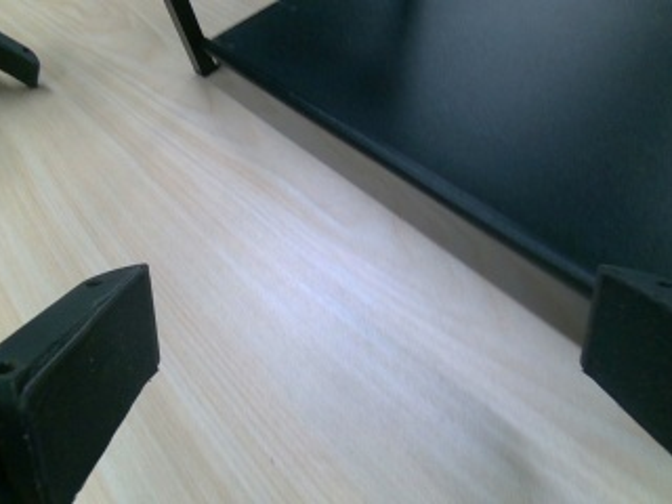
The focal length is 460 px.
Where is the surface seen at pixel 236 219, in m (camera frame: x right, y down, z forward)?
(-0.039, -0.013, 0.178)

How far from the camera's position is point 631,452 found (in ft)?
0.375

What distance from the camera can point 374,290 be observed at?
0.152m

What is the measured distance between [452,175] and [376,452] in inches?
3.69

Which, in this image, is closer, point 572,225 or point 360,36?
point 572,225

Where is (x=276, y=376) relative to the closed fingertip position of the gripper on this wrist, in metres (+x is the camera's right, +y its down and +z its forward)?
(-0.025, 0.032, 0.026)

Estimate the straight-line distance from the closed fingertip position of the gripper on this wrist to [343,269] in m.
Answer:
0.046

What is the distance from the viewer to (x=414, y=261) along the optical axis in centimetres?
15.7

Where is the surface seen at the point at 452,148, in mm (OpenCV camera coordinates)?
(42, -38, 167)

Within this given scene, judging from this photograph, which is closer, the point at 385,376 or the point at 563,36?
the point at 385,376

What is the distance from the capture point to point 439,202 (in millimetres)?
157

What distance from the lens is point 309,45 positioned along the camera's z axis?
0.707 feet

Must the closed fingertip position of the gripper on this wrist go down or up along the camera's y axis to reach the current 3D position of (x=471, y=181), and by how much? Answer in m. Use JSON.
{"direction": "up", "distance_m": 0.031}

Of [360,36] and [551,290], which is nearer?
[551,290]

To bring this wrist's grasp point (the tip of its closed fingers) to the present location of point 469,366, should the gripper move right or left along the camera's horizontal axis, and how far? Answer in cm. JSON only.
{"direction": "right", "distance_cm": 3.2}

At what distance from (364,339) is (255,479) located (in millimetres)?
50

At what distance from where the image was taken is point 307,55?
21.0 centimetres

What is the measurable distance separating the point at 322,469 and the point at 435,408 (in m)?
0.035

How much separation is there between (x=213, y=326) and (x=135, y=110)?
0.455ft

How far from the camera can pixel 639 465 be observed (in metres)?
0.111

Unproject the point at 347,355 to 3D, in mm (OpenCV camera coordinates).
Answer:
(4, 32, 140)

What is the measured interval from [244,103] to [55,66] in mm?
135

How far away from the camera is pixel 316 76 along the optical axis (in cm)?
20.0

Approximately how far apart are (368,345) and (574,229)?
0.073 metres

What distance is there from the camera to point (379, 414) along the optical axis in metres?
0.128
